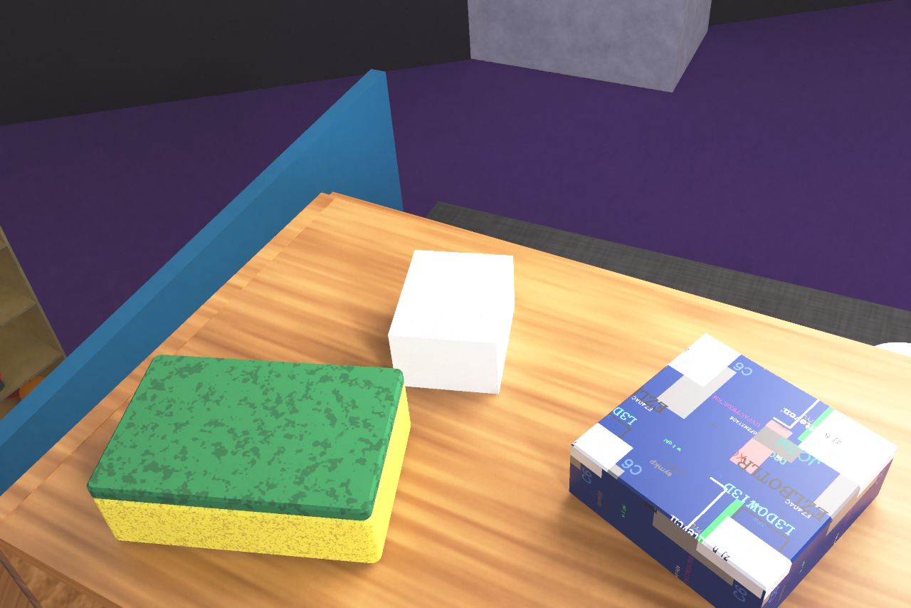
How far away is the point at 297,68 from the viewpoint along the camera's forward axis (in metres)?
3.256

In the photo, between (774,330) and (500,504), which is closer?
(500,504)

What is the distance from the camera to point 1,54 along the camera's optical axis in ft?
9.987

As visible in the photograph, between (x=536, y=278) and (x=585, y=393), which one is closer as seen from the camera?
(x=585, y=393)

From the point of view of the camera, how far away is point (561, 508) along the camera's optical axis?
0.323 meters

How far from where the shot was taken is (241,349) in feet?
1.289

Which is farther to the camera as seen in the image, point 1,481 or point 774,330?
point 1,481

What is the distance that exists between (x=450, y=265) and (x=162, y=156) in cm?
282.3

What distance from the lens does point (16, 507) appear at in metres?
0.338

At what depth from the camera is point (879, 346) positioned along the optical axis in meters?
0.739

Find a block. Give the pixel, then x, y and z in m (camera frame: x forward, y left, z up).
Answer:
(454, 321), at (0.355, 0.000, -0.007)

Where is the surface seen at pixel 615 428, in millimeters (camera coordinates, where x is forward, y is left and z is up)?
(312, -55, -43)

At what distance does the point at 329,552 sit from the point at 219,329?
0.135 m

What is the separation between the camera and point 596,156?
2829mm

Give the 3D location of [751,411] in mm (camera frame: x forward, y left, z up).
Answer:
(313, -102, -37)

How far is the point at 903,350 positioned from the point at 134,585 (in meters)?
0.635

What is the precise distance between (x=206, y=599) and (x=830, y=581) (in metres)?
0.206

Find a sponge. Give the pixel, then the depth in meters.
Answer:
[257,458], 0.308 meters

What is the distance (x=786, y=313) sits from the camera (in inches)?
38.37
